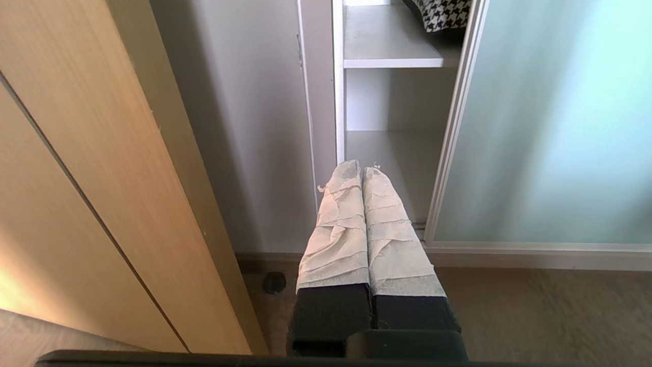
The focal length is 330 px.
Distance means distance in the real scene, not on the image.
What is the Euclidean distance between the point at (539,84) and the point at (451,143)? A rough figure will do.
18cm.
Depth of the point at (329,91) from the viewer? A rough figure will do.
60cm.
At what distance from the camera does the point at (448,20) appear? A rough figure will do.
64cm.
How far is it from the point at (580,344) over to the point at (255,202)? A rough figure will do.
81cm.
